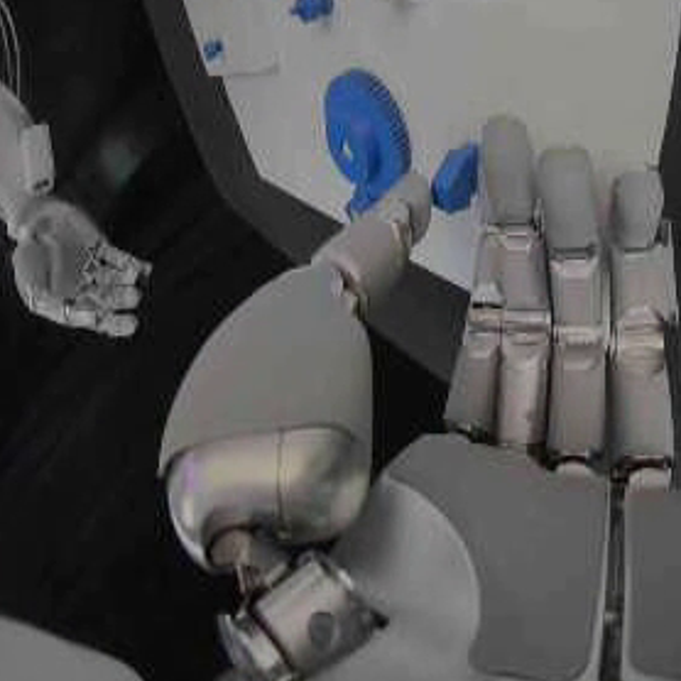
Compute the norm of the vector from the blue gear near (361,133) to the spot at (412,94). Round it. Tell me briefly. Best guess: 3 cm.
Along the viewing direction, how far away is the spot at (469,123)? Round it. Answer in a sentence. The depth is 12 cm.
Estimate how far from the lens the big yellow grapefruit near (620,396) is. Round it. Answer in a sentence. No big yellow grapefruit in view, so I can't say.
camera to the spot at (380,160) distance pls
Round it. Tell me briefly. Maybe 16 cm.
